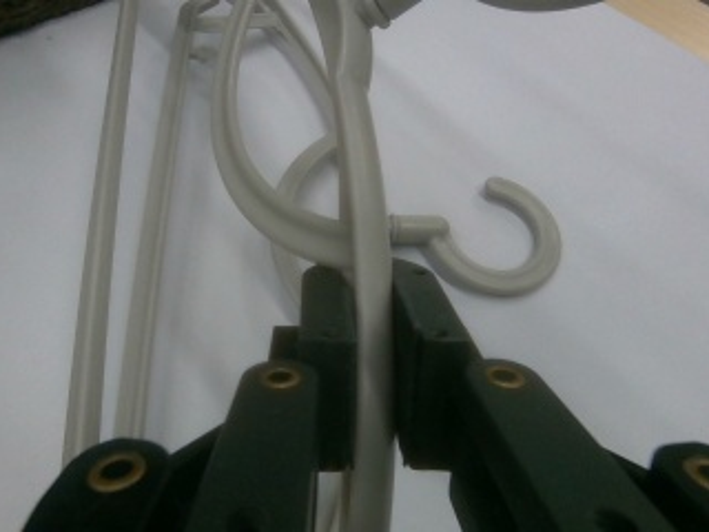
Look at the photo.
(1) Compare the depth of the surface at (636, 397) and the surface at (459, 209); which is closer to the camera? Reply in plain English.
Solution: From the camera's viewpoint, the closer of the surface at (636, 397) and the surface at (459, 209) is the surface at (636, 397).
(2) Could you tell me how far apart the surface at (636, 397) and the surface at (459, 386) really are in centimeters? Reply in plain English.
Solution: The surface at (636, 397) and the surface at (459, 386) sit about 16 cm from each other.
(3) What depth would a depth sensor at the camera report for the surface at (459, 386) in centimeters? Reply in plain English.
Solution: Relative to the camera, the surface at (459, 386) sits at a depth of 7 cm.
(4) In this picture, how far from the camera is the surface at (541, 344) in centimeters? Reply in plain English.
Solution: The depth of the surface at (541, 344) is 20 cm.
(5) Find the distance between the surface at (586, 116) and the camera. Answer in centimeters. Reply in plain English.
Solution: The estimated depth of the surface at (586, 116) from the camera is 27 cm.
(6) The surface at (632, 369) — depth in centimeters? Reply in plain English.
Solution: Relative to the camera, the surface at (632, 369) sits at a depth of 20 cm.
